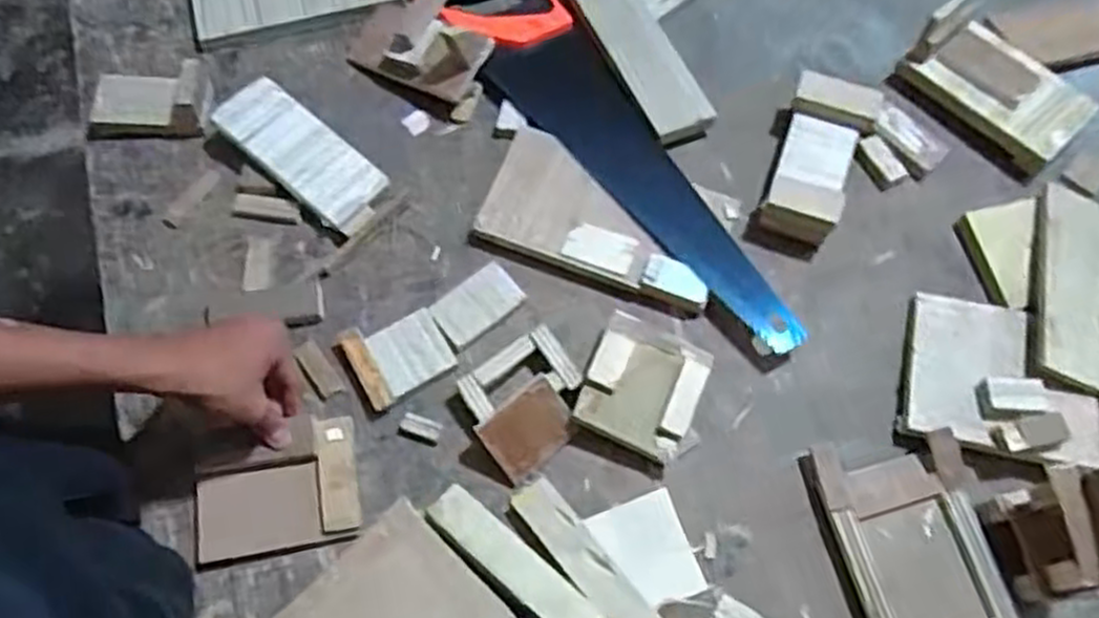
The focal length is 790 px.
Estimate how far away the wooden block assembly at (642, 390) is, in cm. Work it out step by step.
Opposite edges: (669, 334), (616, 444)
Actual size ≈ 10.1 cm
Apparent size = sqrt((669 - 616)^2 + (444 - 334)^2) = 122 px
Depth = focal length * actual size / apparent size = 790 * 10.1 / 122 = 65.4 cm
